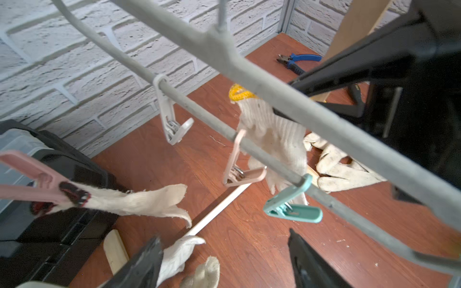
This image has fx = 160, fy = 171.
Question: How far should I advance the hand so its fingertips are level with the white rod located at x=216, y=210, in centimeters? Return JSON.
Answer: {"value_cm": 19.6}

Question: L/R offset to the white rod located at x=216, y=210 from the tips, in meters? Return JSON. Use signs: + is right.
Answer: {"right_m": -0.022}

